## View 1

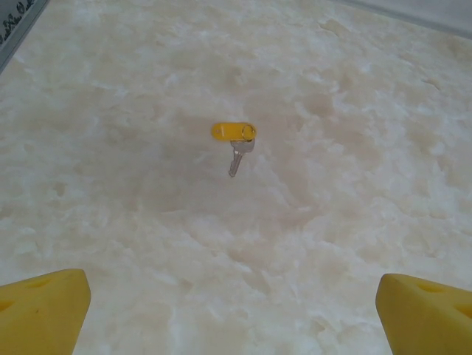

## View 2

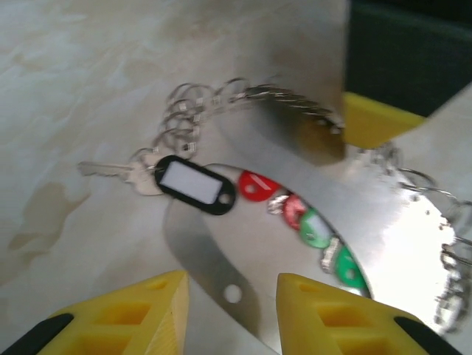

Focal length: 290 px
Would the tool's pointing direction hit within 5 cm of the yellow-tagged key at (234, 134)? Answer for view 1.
yes

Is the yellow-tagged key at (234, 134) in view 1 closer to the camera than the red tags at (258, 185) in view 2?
no

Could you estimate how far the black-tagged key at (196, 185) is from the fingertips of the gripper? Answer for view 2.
7.9 cm

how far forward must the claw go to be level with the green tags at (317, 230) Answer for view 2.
6.3 cm

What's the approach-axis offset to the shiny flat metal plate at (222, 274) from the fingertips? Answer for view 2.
4.3 cm

